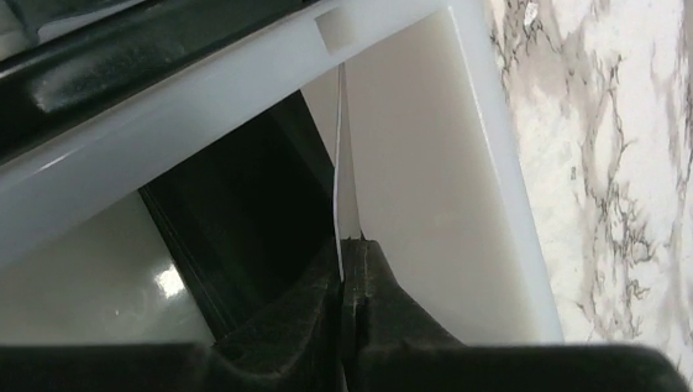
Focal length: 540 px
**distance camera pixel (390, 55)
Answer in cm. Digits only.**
12.0

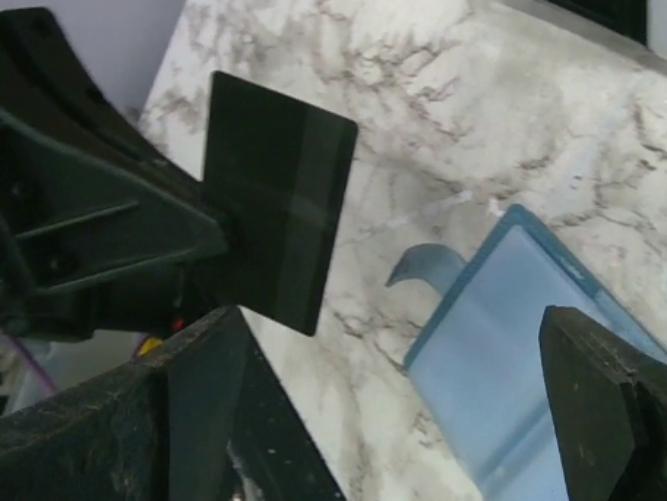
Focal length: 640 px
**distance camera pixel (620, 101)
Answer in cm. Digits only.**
24.5

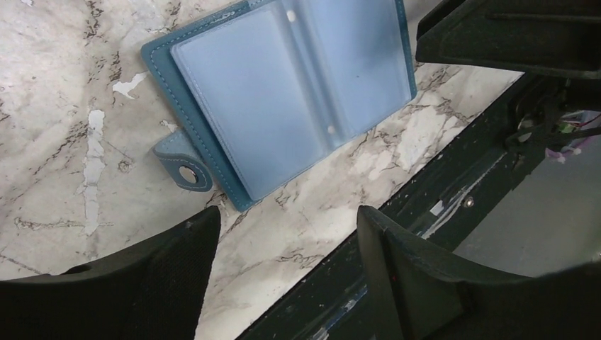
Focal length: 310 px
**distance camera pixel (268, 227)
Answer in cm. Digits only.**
20.8

